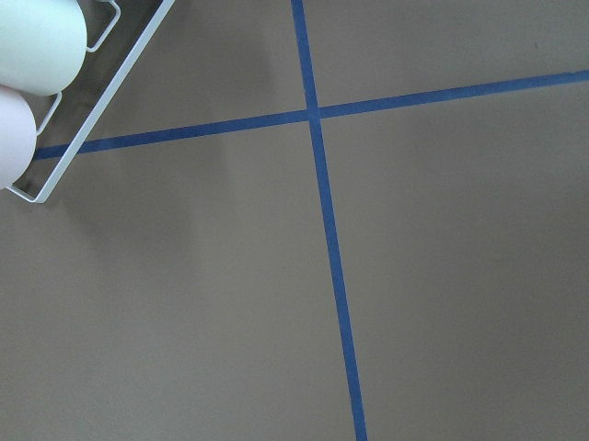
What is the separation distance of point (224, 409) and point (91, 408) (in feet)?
0.382

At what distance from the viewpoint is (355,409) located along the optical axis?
1.242ft

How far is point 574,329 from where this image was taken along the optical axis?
14.99 inches

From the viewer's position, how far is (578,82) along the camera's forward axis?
38.0cm

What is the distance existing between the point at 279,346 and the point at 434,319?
14.0 cm

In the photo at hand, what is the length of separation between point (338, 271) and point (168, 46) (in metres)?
0.247

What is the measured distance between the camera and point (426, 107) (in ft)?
1.242

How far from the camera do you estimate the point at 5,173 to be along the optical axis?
277 mm

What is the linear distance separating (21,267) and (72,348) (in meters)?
0.084

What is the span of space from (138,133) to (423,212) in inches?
10.24

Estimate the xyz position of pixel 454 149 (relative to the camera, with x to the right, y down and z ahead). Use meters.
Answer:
(0.141, -0.065, 0.379)

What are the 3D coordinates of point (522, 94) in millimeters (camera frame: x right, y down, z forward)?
(202, -115, 380)

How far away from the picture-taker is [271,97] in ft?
1.235

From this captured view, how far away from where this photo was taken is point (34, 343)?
0.374m

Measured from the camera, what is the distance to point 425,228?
14.91 inches

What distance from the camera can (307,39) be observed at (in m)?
0.377

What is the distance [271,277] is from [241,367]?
0.084 metres

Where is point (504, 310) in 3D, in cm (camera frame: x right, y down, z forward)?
(18.6, 7.7, 38.0)
